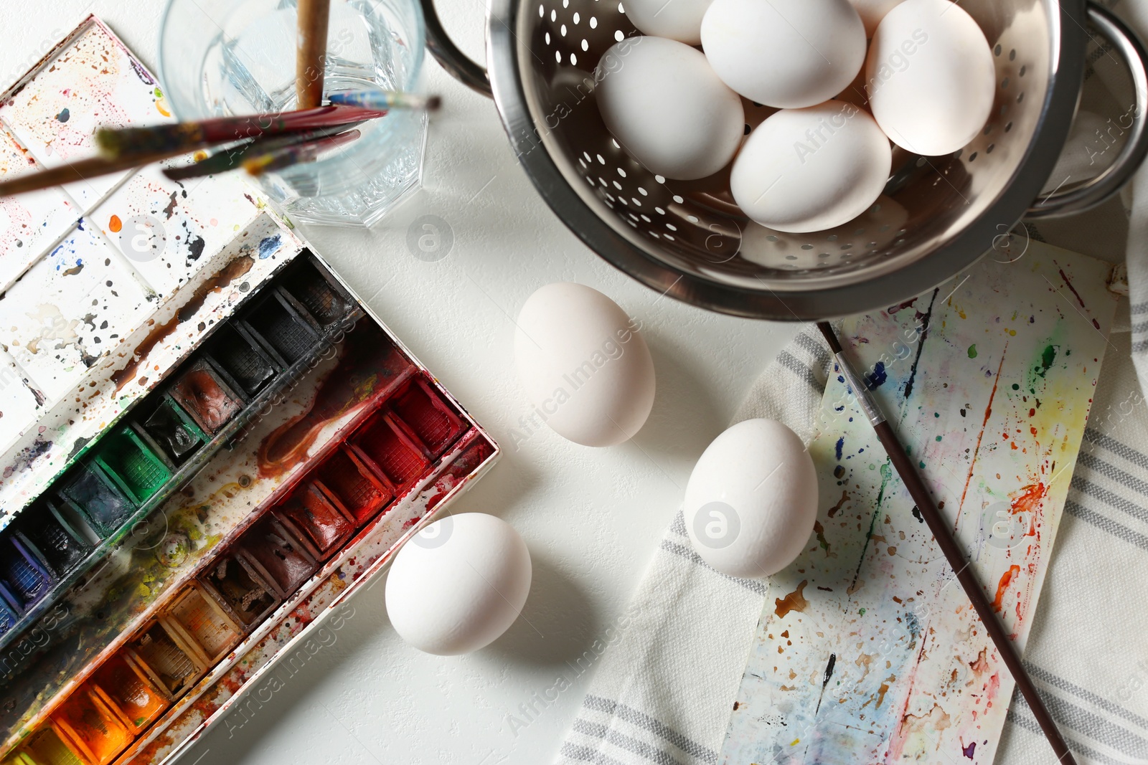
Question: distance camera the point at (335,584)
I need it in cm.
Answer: 38.1cm

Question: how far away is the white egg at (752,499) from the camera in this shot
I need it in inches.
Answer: 14.1in

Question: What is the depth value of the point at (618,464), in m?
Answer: 0.404m

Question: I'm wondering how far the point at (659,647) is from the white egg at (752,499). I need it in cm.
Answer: 7.6cm

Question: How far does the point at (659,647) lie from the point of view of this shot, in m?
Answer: 0.397m

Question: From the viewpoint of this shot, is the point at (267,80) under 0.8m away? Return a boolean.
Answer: True

